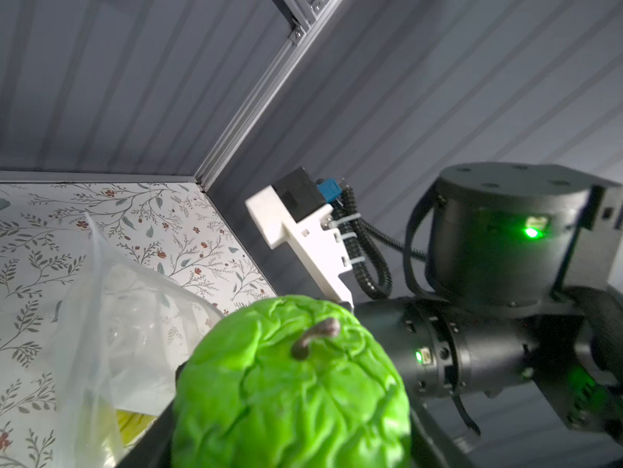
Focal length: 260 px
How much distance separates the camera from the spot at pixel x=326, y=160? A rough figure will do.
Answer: 63 cm.
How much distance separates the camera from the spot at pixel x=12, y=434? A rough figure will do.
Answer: 23 cm.
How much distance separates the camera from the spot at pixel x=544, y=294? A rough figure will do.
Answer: 13 cm.
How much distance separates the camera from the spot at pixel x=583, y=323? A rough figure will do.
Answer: 14 cm.
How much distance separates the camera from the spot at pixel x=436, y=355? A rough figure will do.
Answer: 15 cm.
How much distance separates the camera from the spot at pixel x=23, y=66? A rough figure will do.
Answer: 31 cm.
